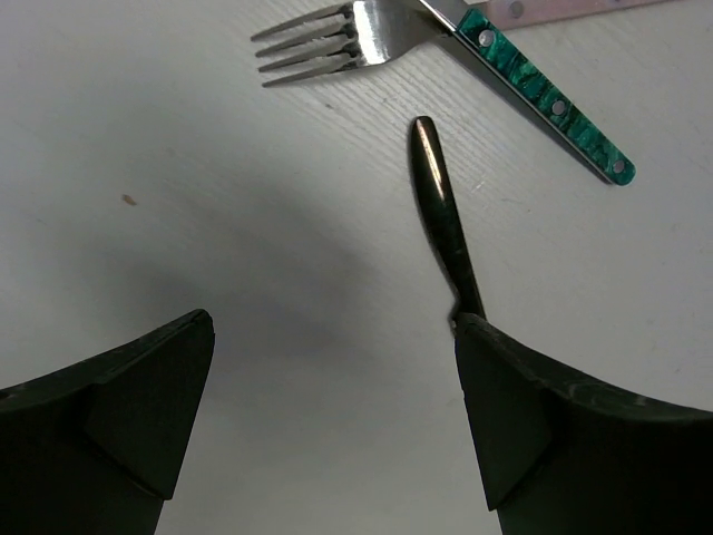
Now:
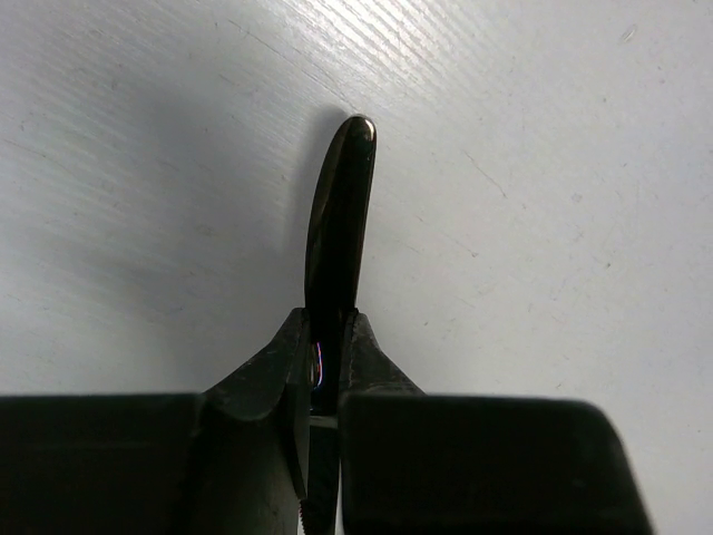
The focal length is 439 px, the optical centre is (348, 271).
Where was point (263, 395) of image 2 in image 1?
on the gripper
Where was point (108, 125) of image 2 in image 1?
[378, 274]
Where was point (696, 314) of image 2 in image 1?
out of view
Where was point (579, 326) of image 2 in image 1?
hidden
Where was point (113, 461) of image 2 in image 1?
on the gripper
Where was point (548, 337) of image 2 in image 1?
hidden
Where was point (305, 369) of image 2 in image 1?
on the gripper
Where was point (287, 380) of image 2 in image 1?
on the gripper
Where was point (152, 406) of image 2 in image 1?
on the gripper
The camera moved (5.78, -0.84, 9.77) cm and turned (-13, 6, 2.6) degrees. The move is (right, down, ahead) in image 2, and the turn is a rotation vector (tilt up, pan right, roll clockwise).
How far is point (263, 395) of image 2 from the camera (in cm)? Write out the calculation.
Match in image 1: it moves with the camera, so can't triangulate
Estimated depth ~ 7.8 cm
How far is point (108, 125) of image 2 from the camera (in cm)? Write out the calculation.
Match in image 1: (378, 274)
Lens distortion: small
With the camera's turn undone = (378, 274) rotated by (13, -6, -2.6) degrees = (330, 172)
Disparity in x = 330 - 108 = 222 px
Pixels from centre = 330 - 348 = -18 px
Depth = (focal length * move right - pixels from centre * move ahead) / disparity = (439 * 5.78 - (-18) * 9.77) / 222 = (2537.42 - (-175.86)) / 222 = 2713.28 / 222 = 12.2 cm
